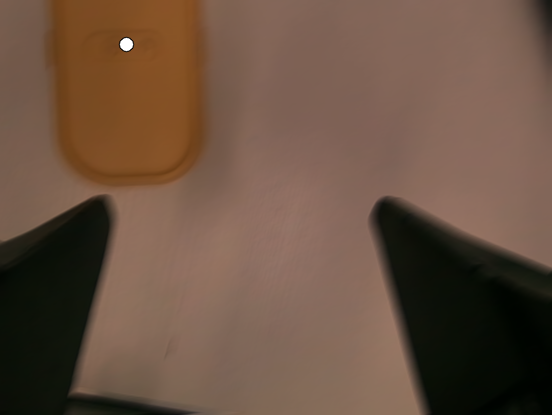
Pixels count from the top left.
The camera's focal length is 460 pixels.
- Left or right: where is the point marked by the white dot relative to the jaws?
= left
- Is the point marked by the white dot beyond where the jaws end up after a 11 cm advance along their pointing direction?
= yes
